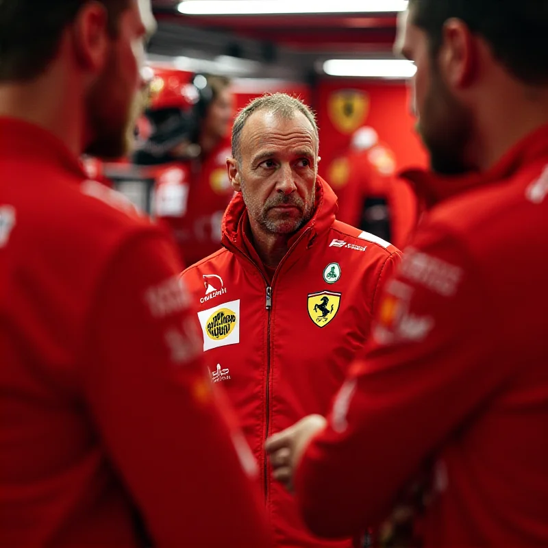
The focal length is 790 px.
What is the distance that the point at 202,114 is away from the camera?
5.52m

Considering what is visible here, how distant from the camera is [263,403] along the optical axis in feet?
7.24

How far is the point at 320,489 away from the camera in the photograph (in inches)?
49.4

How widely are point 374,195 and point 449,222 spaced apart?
7.92 meters

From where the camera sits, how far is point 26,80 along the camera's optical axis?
1.21 metres

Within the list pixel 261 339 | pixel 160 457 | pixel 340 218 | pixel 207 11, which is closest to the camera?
pixel 160 457

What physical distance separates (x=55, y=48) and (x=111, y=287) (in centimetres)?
39

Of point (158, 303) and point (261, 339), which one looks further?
point (261, 339)

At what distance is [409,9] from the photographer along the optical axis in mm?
1361

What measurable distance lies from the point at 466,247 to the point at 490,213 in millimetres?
73

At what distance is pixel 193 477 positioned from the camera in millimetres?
1135

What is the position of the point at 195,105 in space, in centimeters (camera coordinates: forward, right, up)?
(551, -54, 117)

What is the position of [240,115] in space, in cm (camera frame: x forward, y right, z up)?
(279, -12, 56)

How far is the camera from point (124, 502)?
1.24 meters

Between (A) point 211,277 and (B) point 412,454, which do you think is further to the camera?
(A) point 211,277

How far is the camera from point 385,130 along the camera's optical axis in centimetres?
1134

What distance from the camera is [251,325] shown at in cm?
230

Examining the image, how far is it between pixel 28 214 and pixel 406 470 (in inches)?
26.6

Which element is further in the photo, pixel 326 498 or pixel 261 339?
pixel 261 339

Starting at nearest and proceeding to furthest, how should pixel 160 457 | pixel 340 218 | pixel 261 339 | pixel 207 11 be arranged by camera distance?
pixel 160 457 < pixel 261 339 < pixel 207 11 < pixel 340 218

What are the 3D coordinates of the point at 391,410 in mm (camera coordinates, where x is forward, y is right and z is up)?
(1171, 173, -202)

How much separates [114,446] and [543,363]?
622mm

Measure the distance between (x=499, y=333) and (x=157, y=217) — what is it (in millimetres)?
4845
